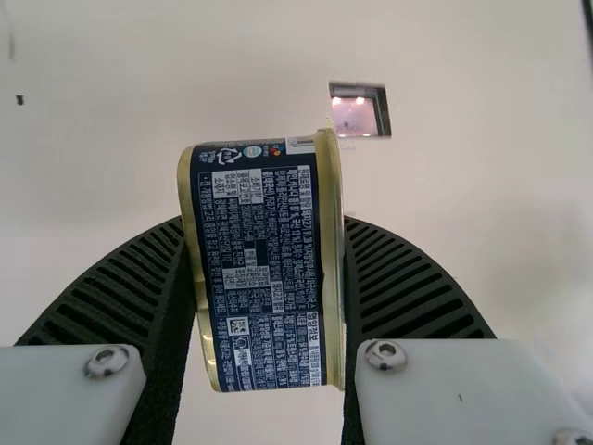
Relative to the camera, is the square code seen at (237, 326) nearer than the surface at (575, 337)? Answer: Yes
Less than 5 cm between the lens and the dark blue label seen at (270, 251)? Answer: No
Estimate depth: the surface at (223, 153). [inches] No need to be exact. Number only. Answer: 4
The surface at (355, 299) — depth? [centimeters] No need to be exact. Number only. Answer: 9
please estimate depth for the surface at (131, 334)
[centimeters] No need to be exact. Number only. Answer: 8
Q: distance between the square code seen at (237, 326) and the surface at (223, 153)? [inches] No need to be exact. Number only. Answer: 2
